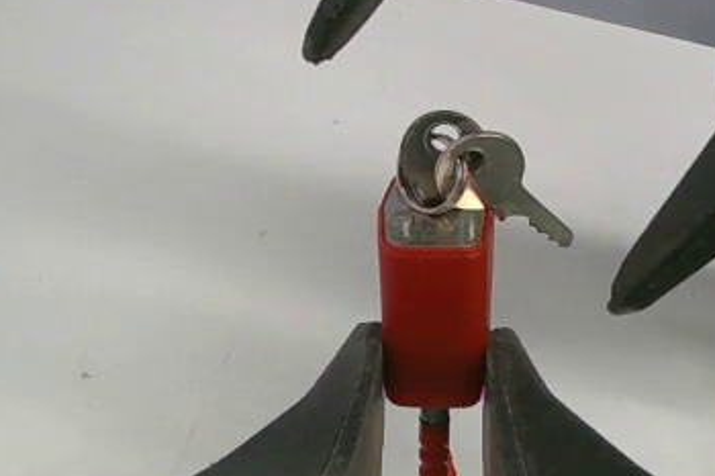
Please work out how wide the red lock near (436, 258) is. Measure in centimetres. Leave out the unit.
=> 1.7
At what distance from the camera does the key near (495, 160) appear? Measure in centimetres. Leave out the unit.
=> 12.9
What depth does the camera see the red lock near (436, 258) at? Measure in centimetres. Leave out the unit.
=> 12.1
